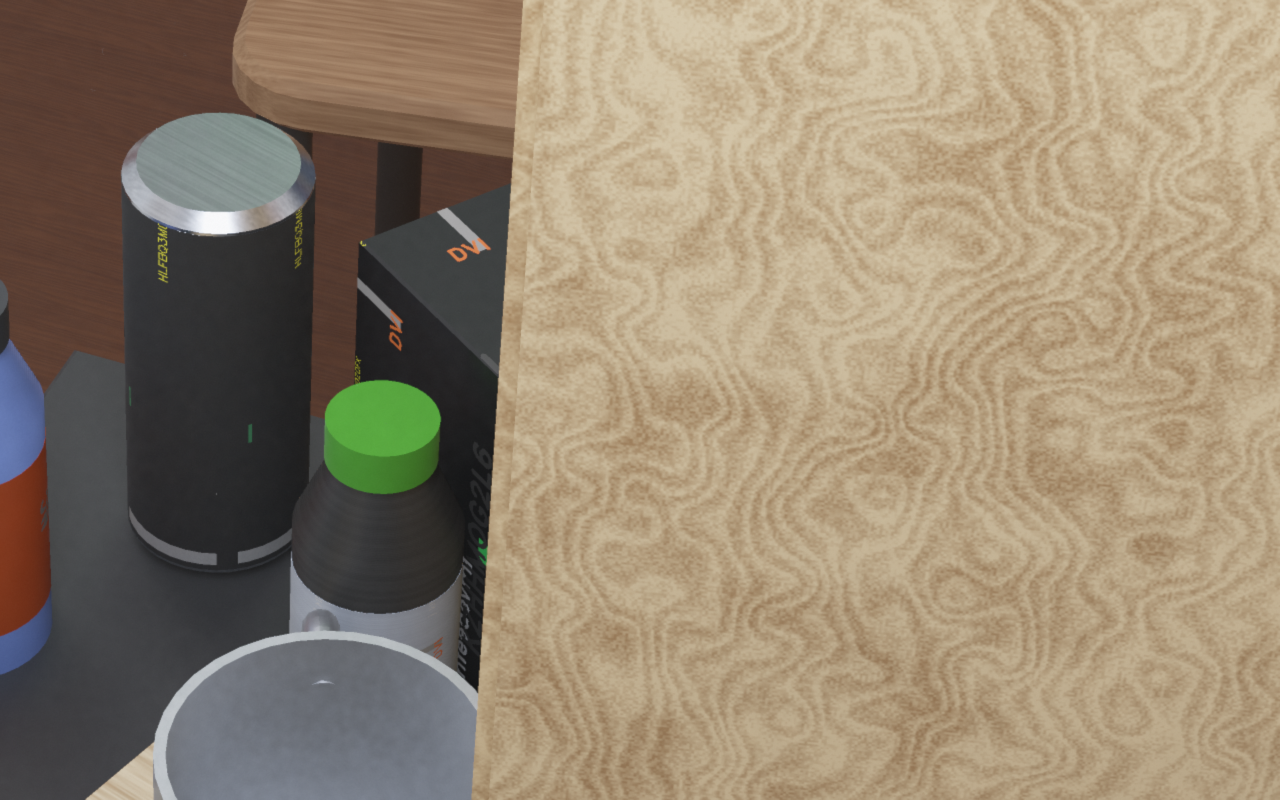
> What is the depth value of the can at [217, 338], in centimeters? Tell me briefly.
Maybe 105.0cm.
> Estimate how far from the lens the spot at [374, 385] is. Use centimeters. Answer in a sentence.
It's about 99.9cm away.
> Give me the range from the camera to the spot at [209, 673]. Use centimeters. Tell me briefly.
94.5cm or so.
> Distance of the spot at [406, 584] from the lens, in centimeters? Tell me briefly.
99.9cm or so.
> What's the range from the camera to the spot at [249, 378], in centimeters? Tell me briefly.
Around 106.2cm.
